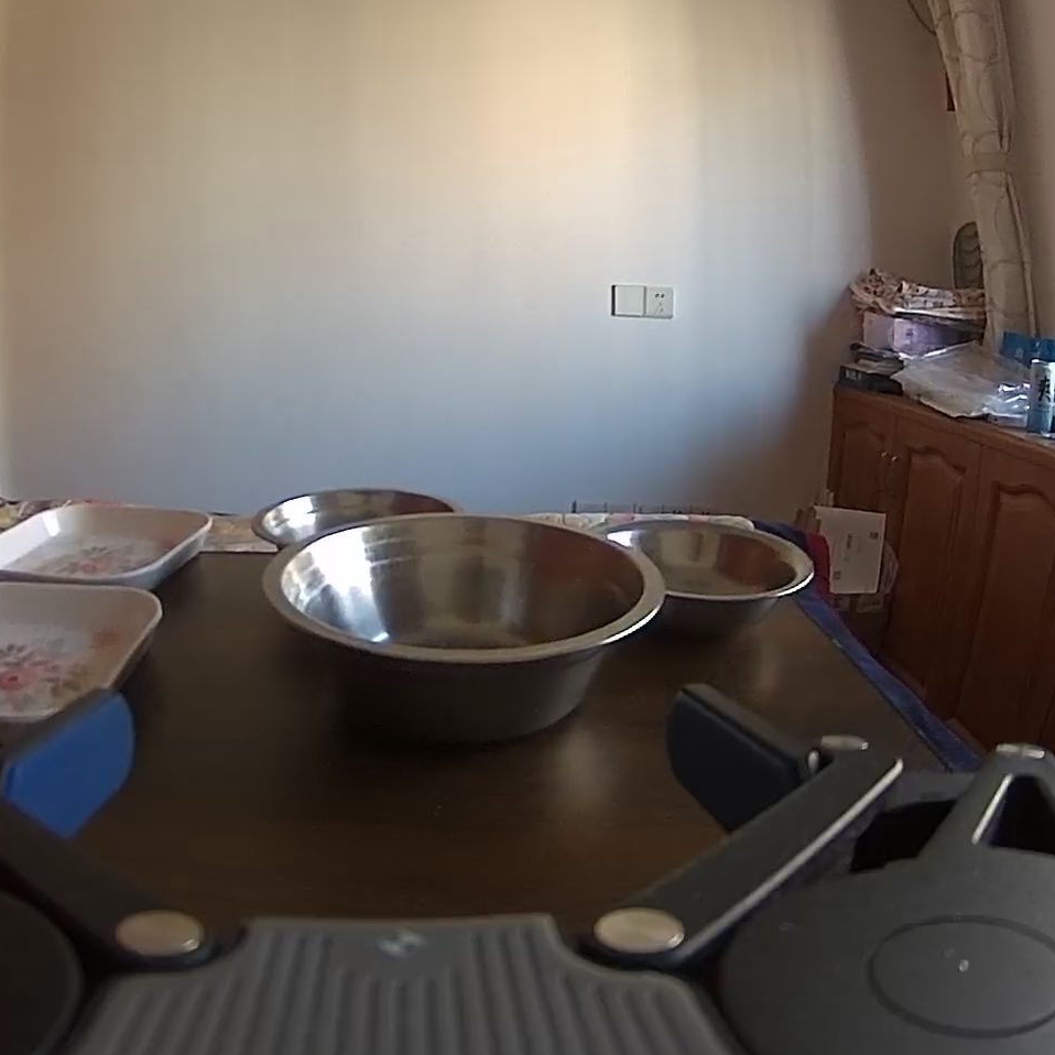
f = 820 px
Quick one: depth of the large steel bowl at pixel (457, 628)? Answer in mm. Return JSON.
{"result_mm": 399}
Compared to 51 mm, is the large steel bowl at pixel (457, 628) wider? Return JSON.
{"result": true}
